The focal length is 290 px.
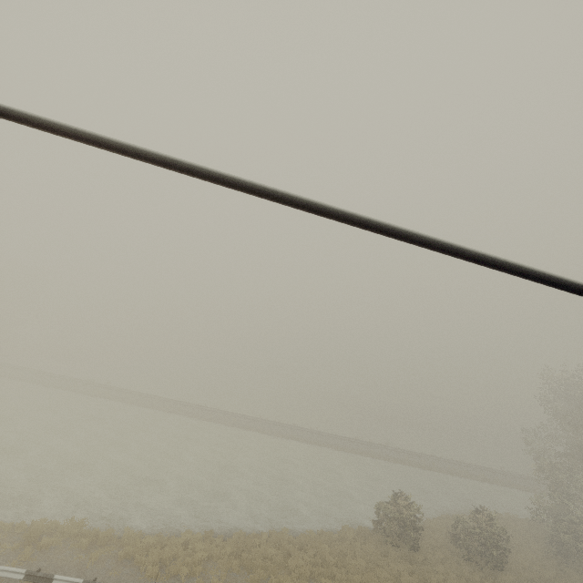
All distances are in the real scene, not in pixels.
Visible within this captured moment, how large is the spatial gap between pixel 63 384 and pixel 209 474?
92.3 ft

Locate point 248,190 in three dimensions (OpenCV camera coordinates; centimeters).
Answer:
(-22, -51, 147)

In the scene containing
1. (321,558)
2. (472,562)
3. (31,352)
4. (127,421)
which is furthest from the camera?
(31,352)

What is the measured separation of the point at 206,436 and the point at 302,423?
22.2 meters

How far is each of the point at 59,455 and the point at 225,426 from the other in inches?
765

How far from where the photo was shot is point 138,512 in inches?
680

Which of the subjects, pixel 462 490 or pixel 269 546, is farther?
pixel 462 490

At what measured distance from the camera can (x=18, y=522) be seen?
1430 cm

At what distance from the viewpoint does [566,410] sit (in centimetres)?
2547

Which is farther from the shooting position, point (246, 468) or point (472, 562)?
point (246, 468)

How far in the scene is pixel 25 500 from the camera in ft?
53.4

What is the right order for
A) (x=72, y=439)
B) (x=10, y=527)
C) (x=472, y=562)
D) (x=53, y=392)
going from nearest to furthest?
(x=10, y=527)
(x=472, y=562)
(x=72, y=439)
(x=53, y=392)

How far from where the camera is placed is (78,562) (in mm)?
12422

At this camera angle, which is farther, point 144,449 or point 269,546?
point 144,449

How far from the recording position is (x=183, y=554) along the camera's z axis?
1395cm

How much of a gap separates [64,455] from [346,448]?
31.4 metres

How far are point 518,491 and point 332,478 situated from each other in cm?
2899

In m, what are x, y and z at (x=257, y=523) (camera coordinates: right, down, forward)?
(-2.19, 14.86, 18.69)

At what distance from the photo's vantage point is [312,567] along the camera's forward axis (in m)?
15.0

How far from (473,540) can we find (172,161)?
27186 millimetres
